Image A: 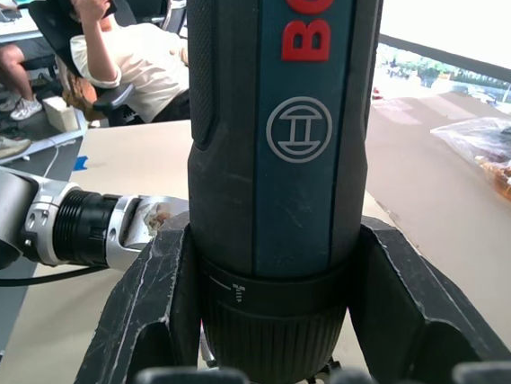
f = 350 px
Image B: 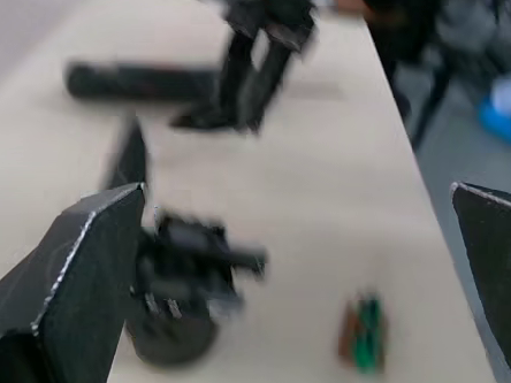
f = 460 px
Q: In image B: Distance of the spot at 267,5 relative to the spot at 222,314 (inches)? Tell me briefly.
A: Approximately 7.3 inches.
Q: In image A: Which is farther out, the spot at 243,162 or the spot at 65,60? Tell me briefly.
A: Farther: the spot at 65,60
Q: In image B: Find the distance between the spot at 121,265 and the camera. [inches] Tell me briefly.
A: Approximately 3.4 inches.
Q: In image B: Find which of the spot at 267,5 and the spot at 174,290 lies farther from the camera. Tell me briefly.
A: It's the spot at 267,5.
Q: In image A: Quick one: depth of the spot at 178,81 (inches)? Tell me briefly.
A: The camera is 55.0 inches from the spot at 178,81.
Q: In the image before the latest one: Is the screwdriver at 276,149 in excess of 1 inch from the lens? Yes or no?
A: yes
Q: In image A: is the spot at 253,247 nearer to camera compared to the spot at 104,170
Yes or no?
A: yes
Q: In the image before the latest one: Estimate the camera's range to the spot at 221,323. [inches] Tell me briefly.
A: 3.2 inches from the camera.
